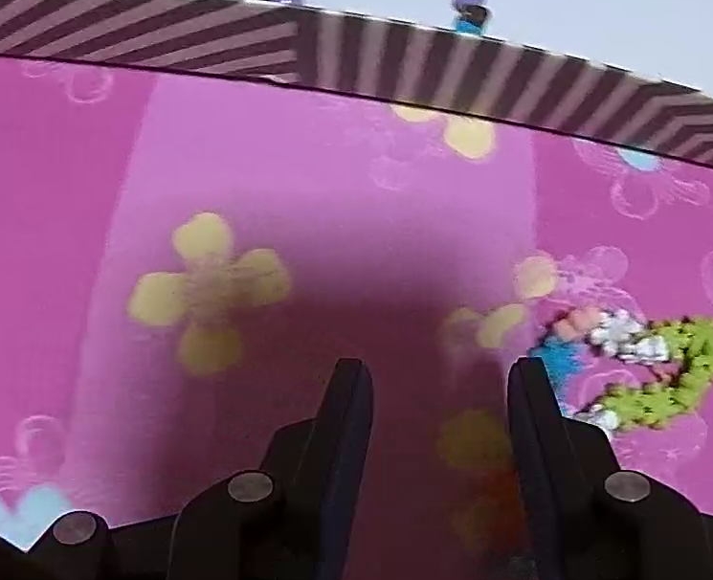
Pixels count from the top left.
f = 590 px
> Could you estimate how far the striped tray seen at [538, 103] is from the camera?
approximately 15.0 centimetres
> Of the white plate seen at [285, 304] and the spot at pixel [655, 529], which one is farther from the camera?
I don't see the white plate anywhere in the frame.
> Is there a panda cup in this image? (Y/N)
N
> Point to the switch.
I can't see the switch here.
